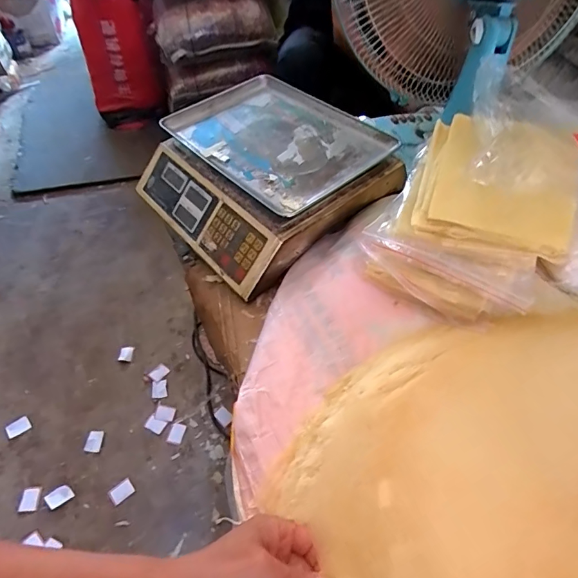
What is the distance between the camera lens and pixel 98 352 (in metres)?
1.049

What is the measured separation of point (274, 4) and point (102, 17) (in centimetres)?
66.6

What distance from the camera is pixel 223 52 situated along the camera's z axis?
1.438 m

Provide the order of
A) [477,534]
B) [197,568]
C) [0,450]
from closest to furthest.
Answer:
[197,568]
[477,534]
[0,450]

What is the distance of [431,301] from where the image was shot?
19.99 inches

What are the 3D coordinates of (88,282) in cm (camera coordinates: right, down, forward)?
(-57.0, -1.7, 117.3)

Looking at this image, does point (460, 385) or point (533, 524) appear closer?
point (533, 524)

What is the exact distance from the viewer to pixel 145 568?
0.276m

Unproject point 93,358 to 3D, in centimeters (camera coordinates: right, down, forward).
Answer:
(-49.3, 17.5, 103.7)

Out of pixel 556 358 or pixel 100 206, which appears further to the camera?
pixel 100 206

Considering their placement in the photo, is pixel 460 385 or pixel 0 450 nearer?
pixel 460 385

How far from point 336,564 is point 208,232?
461mm

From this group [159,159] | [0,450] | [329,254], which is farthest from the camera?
[0,450]

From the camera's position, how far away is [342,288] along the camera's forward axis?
1.732 feet

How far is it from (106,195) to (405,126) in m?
1.066

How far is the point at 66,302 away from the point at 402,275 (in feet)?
3.255

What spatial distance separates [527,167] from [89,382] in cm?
99.5

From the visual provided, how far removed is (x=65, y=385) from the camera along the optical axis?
0.994 metres

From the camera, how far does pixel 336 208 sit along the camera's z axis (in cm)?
59.4

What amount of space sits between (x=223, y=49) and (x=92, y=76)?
0.533 meters

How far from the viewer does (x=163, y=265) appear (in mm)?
1234

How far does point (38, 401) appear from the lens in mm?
972

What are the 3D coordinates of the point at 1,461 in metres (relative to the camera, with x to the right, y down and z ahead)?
(-0.614, 0.368, 0.882)
